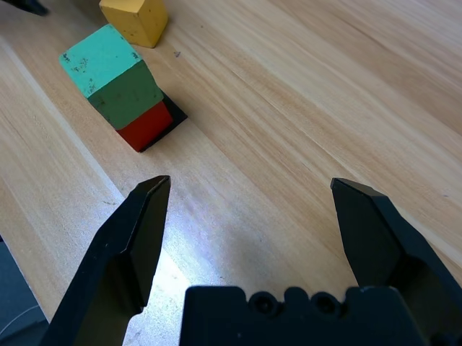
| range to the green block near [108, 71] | 16.1 centimetres |
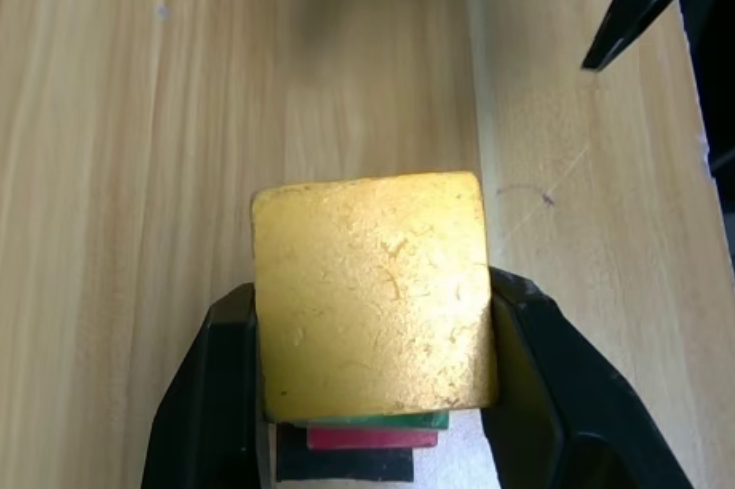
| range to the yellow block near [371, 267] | 11.5 centimetres |
